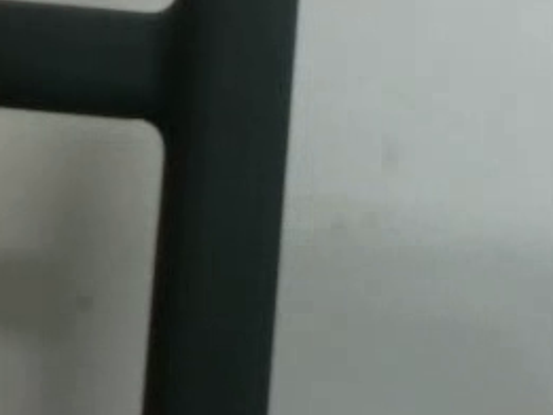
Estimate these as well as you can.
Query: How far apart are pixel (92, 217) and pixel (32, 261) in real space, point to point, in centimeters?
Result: 1.3 cm
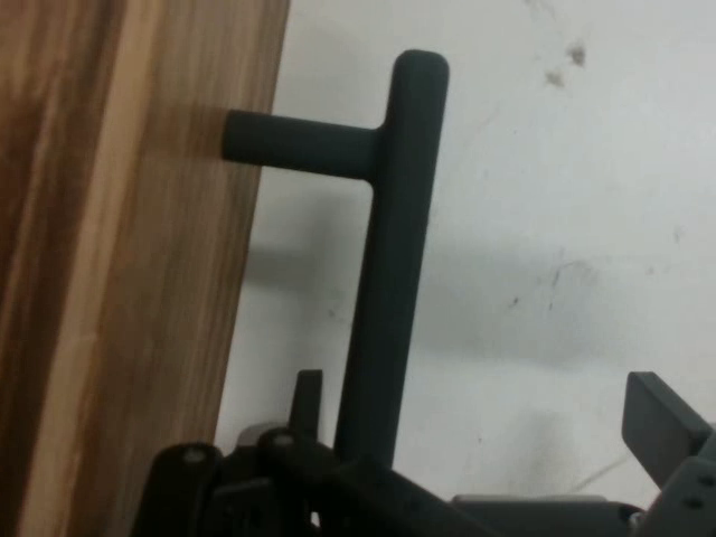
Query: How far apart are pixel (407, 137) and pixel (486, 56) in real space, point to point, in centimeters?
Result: 10.0 cm
